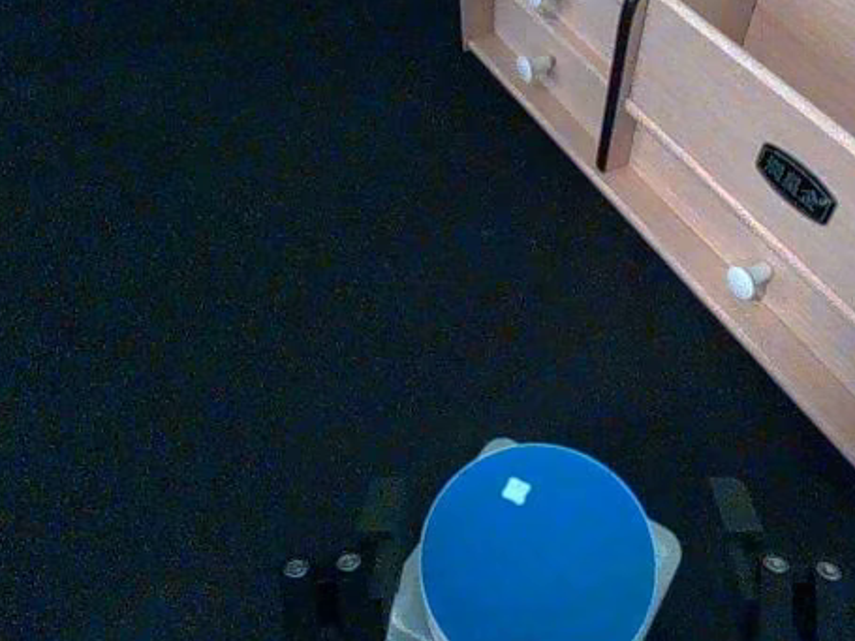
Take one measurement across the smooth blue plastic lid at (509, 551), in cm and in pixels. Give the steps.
Actual span ≈ 5.1 cm
Opposite edges: (422, 558), (653, 541)
Span in the image = √((653 − 422)² + (558 − 541)²) = 232 px
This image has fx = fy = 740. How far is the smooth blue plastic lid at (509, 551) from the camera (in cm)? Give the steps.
Distance from the camera = focal length × actual span ÷ span in the image = 740 × 5.1 ÷ 232 = 16.3 cm
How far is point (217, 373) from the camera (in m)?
0.25
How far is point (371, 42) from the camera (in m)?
0.37
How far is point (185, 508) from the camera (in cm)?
22.2
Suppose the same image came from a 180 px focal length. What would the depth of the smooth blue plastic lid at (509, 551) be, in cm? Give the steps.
Distance from the camera = focal length × actual span ÷ span in the image = 180 × 5.1 ÷ 232 = 4.0 cm
